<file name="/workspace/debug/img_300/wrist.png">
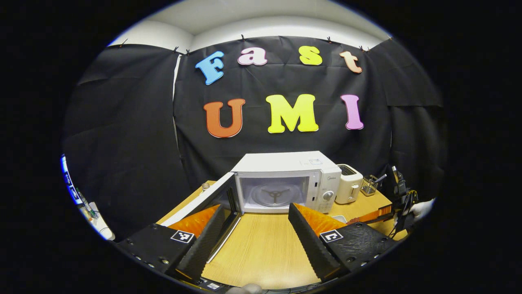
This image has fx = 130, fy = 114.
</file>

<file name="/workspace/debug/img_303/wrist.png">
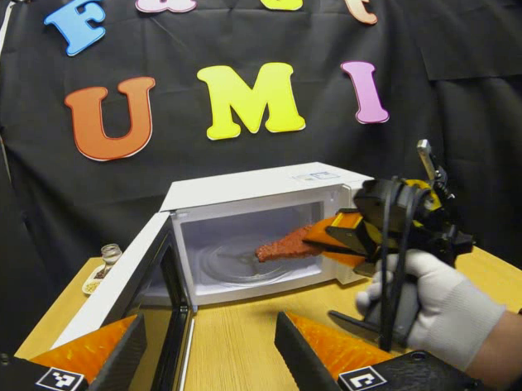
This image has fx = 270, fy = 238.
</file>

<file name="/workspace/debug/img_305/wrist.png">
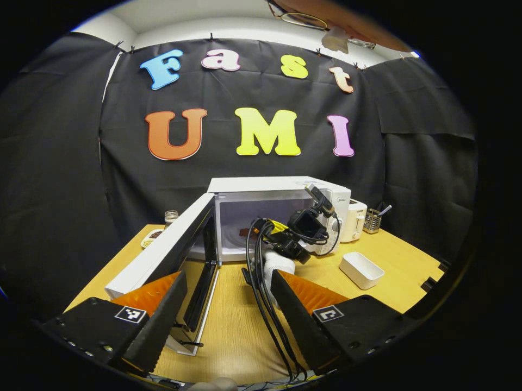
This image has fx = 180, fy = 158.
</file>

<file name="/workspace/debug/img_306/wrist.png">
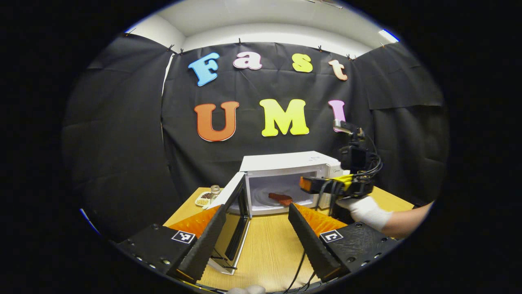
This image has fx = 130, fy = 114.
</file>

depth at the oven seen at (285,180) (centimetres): 64.1
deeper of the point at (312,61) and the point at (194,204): point at (312,61)
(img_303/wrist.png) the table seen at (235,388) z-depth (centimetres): 27.8
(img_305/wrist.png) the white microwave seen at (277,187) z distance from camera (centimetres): 45.6
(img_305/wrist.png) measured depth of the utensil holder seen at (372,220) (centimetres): 63.7
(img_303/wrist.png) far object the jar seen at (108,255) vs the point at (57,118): point at (57,118)
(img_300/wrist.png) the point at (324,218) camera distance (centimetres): 9.8
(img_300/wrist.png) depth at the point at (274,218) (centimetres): 46.8
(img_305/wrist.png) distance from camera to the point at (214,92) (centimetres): 74.0
